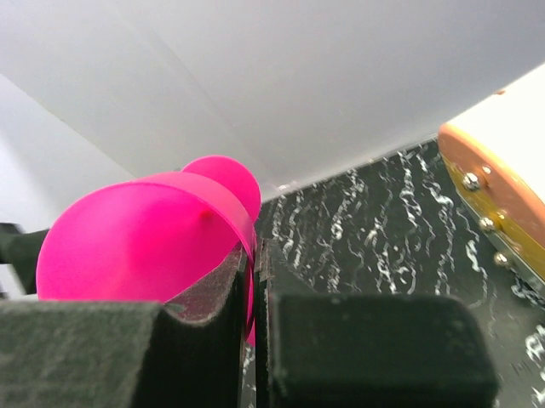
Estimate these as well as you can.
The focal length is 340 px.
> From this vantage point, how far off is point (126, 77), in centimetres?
79.5
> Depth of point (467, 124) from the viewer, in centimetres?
33.0
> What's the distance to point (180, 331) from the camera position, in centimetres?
4.4
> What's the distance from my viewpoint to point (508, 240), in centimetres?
36.7
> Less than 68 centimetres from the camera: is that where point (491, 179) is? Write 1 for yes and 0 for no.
1
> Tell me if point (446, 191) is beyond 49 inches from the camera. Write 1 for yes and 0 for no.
0
